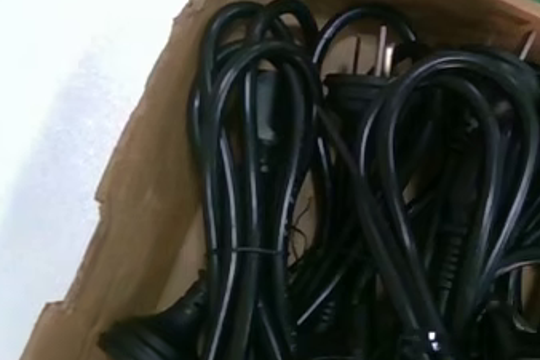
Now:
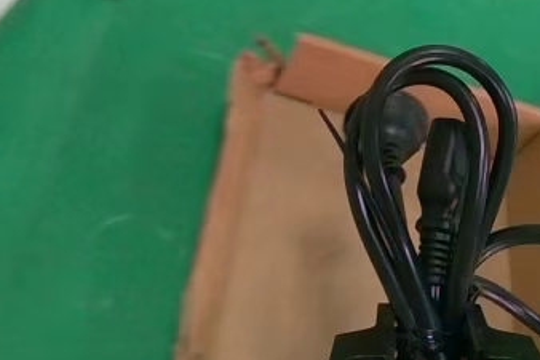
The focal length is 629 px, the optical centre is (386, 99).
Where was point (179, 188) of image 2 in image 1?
out of view
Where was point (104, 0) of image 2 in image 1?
out of view
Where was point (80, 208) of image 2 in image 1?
out of view
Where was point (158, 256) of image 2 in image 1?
out of view
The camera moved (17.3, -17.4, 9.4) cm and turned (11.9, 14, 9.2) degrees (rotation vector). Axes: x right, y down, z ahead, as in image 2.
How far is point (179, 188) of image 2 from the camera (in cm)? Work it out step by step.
Same point in image 1: out of view, so can't triangulate
Depth by eye: about 34.2 cm
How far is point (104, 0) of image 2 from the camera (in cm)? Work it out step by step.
Same point in image 1: out of view, so can't triangulate
Depth by eye: about 36.3 cm
